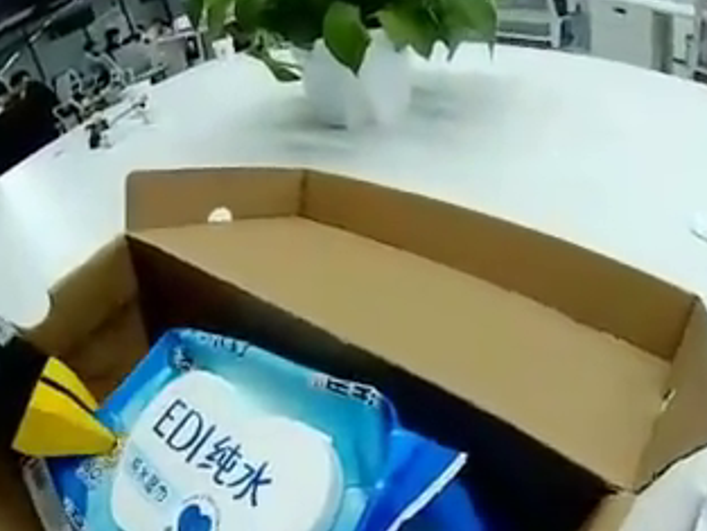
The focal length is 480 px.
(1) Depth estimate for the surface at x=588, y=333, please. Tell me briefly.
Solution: The distance from the camera to the surface at x=588, y=333 is 23.3 centimetres.
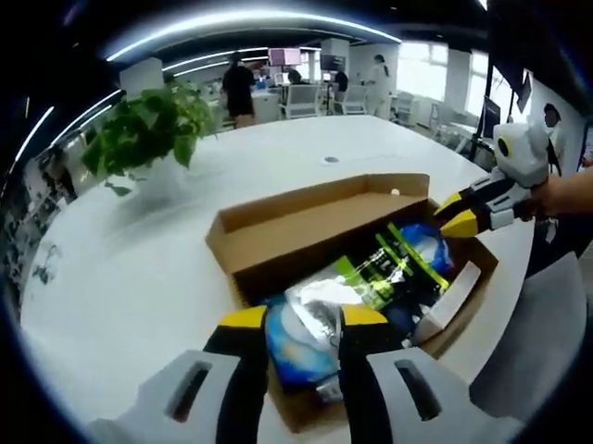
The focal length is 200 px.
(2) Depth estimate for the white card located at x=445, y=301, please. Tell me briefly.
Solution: The distance from the camera to the white card located at x=445, y=301 is 15.7 centimetres.
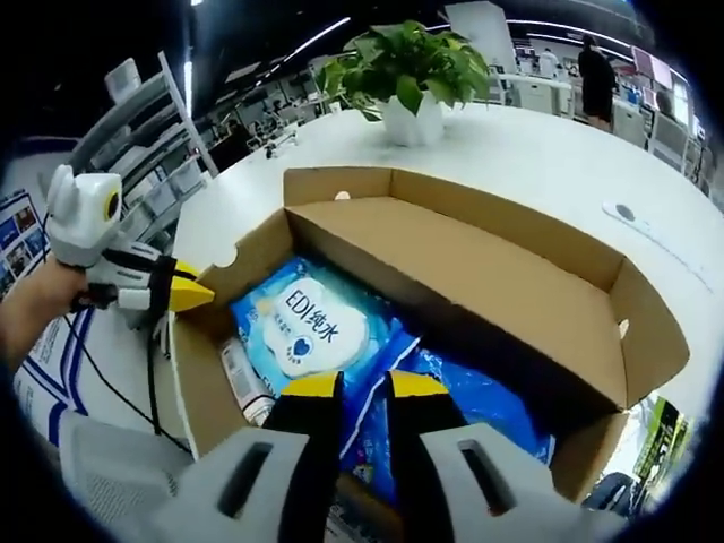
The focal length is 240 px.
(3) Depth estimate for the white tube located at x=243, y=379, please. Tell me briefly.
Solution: The distance from the camera to the white tube located at x=243, y=379 is 16.7 centimetres.
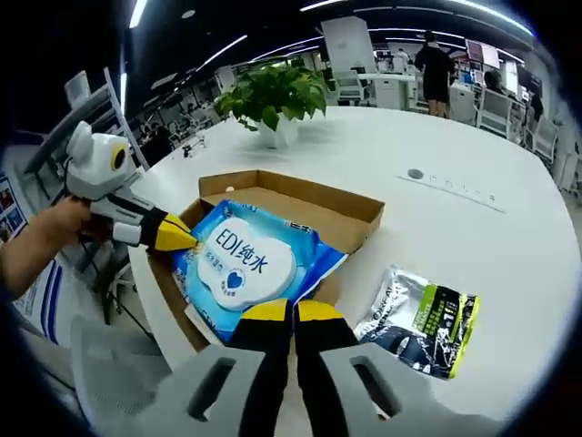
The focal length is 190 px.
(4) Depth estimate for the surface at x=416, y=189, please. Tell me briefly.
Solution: The distance from the camera to the surface at x=416, y=189 is 33.4 centimetres.
